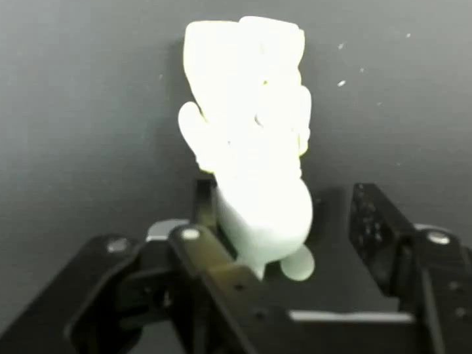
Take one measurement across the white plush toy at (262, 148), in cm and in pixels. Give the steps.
Actual size ≈ 3.8 cm
Edges: (192, 150), (307, 147)
Apparent size = sqrt((307 - 192)^2 + (150 - 147)^2) = 115 px
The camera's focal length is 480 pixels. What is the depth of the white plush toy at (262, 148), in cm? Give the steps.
Depth = focal length * actual size / apparent size = 480 * 3.8 / 115 = 15.9 cm
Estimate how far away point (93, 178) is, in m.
0.175
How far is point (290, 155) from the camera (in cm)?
15.2
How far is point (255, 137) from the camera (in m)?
0.152
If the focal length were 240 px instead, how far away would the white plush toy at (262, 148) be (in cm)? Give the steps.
Depth = focal length * actual size / apparent size = 240 * 3.8 / 115 = 7.9 cm
